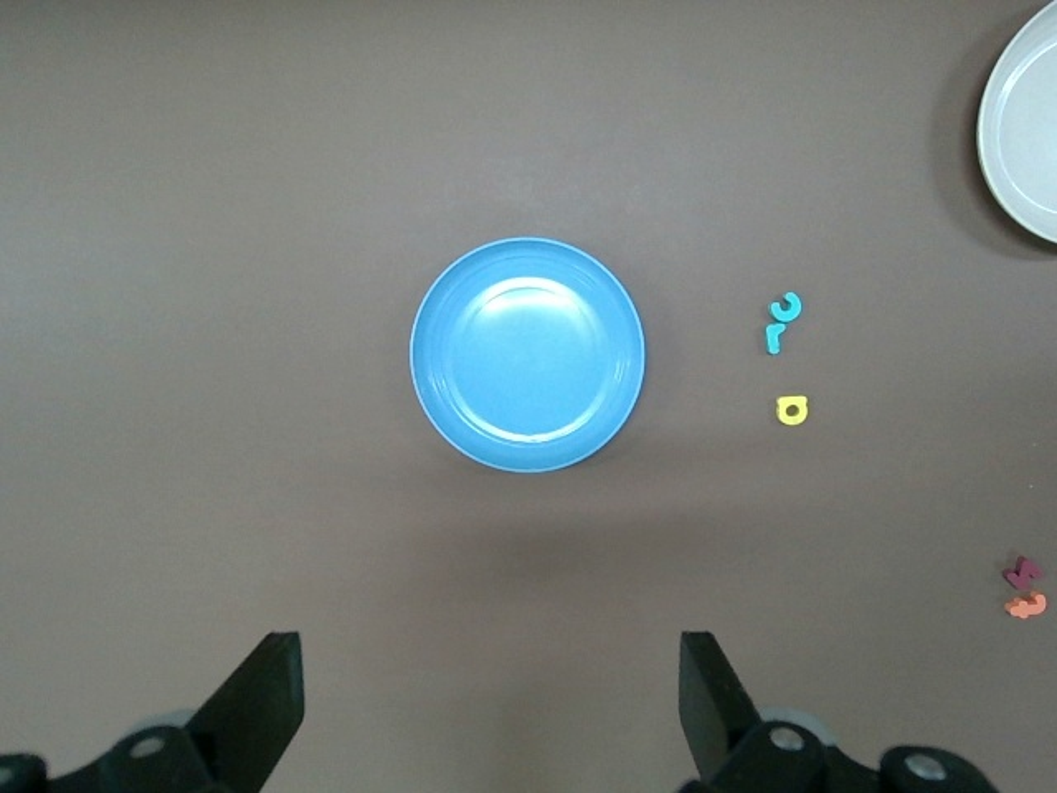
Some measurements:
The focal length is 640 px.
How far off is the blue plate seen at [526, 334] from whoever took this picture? Roughly 552mm
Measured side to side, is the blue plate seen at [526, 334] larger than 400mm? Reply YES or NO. NO
